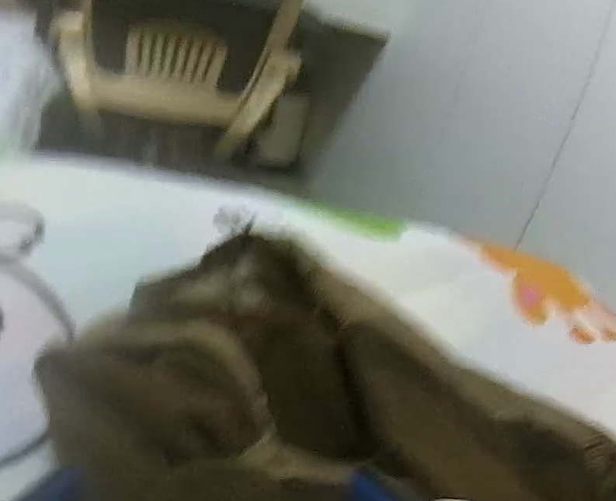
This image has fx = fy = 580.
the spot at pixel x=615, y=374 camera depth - 45.4 cm
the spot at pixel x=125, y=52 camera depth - 106.1 cm
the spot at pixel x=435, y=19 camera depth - 146.2 cm
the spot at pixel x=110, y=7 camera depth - 102.5 cm
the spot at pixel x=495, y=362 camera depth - 40.5 cm
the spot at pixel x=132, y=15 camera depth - 104.1 cm
